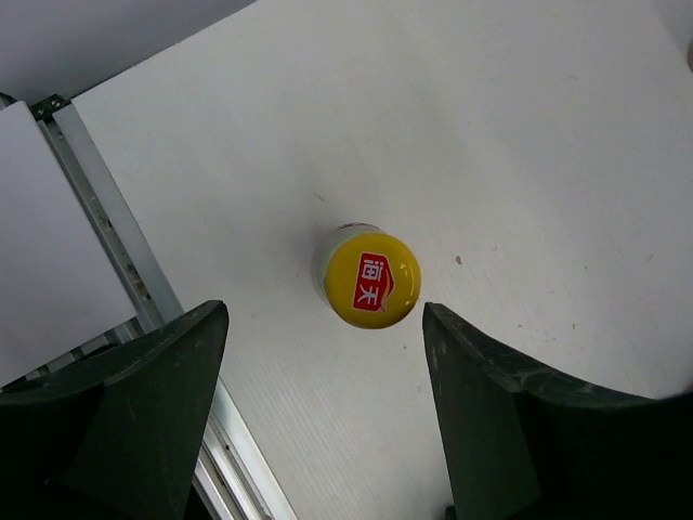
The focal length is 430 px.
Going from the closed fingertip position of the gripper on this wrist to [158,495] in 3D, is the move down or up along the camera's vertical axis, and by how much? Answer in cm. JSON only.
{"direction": "down", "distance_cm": 3.6}

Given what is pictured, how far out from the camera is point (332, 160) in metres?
0.327

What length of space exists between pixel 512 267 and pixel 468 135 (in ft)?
0.353

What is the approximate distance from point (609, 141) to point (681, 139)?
0.058 meters

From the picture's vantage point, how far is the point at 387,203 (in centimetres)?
32.8

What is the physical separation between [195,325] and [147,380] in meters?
0.029

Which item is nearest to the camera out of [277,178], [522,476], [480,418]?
[522,476]

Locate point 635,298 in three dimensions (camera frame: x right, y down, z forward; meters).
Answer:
(0.235, 0.027, 0.333)

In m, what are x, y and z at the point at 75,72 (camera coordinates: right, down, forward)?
(-0.217, -0.158, 0.346)

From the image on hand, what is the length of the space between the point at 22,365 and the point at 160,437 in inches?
12.05

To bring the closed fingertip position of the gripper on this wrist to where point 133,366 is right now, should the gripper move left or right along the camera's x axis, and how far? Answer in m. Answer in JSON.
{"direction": "left", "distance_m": 0.037}

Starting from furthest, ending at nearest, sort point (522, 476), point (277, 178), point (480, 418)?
point (277, 178) → point (480, 418) → point (522, 476)

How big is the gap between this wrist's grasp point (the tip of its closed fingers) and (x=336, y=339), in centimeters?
18.4

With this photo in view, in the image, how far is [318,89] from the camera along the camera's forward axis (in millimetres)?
326

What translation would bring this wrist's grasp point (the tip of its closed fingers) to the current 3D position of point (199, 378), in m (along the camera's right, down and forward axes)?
(-0.035, 0.016, -0.027)

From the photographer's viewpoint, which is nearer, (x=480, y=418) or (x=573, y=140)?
(x=480, y=418)

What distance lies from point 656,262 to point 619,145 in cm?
9.7

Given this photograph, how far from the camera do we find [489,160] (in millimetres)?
329

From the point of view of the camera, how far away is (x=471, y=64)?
1.076ft

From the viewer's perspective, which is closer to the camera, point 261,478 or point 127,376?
point 127,376

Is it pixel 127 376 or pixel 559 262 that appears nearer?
pixel 127 376

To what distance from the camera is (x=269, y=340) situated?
0.328 meters

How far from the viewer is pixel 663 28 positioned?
33.0 centimetres

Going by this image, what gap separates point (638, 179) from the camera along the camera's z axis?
0.332m

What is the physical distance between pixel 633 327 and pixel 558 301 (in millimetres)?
65

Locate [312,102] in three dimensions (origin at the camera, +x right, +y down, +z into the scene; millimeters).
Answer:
(-20, -124, 326)

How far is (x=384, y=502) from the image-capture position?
33.2 centimetres
